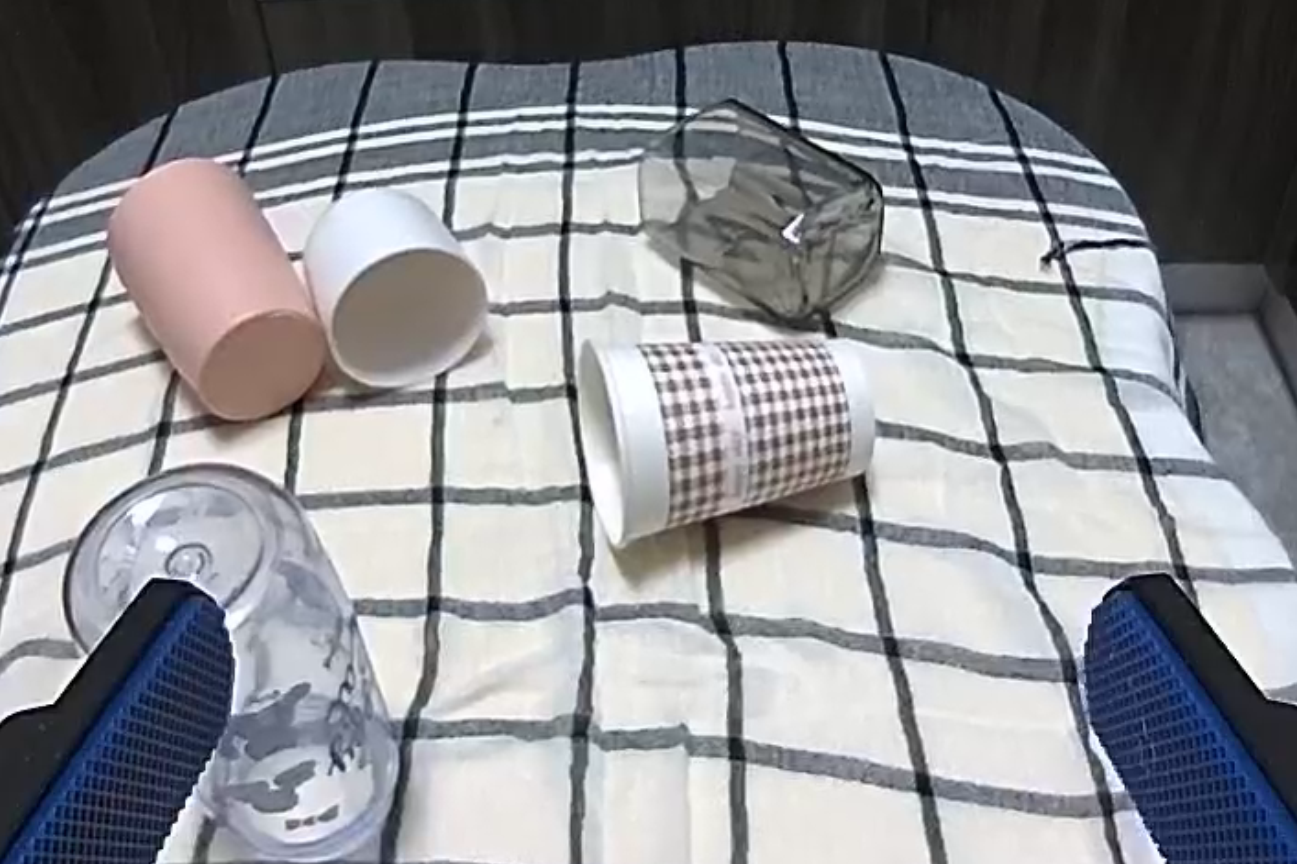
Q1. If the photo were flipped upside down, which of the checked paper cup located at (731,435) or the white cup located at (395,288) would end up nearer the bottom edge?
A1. The white cup.

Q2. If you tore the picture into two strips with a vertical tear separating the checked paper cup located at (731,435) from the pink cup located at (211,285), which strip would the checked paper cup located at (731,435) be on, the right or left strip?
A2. Right.

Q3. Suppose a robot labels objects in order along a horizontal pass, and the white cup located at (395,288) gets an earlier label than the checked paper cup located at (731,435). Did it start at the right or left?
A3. Left.

